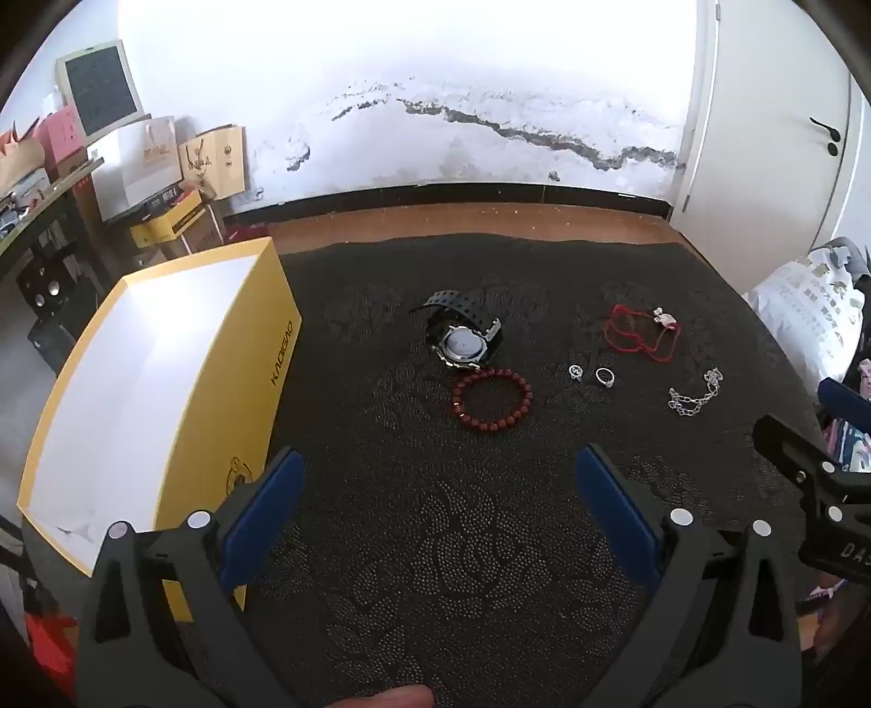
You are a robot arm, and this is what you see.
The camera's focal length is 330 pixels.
The horizontal direction the dark patterned cloth at <446, 556> must move in the image to reach the big yellow box at <161, 404> is left.
the black wristwatch at <449, 335> is the destination; in depth from the camera, the dark patterned cloth at <446, 556> goes farther
Since the black wristwatch at <449, 335> won't move, the big yellow box at <161, 404> must go to the right in the image to meet it.
Looking at the image, the dark patterned cloth at <446, 556> is positioned relative to the black wristwatch at <449, 335> in this vertical direction: down.
